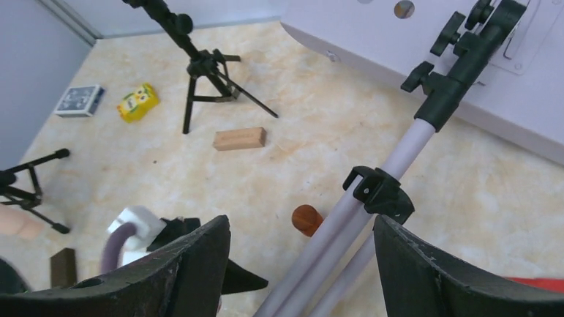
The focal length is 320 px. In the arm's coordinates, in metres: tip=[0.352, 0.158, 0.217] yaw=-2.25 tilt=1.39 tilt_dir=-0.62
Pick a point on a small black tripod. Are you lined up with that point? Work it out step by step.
Small black tripod: pixel (177, 25)
Spot straight below the gripper: (356, 279)
Offset right in the image ~ -0.167 m
Offset up in the image ~ 0.270 m
Image right, in the arm's axes = (cos(yaw), sin(yaw)) = (cos(-2.25), sin(-2.25)) = (-0.628, -0.778)
Image up, in the arm's axes = (-sin(yaw), cos(yaw)) = (0.778, -0.628)
Move = offset right * image right + offset up * image up = -0.167 * (-0.628, -0.778) + 0.270 * (0.778, -0.628) = (0.315, -0.040) m
Goal = tip + move = (0.352, 0.158) + (0.315, -0.040) = (0.667, 0.118) m
Distance to move = sqrt(0.315**2 + (-0.040)**2) = 0.318 m
Lined up (within 0.02 m)? 0.318 >= 0.02, so no
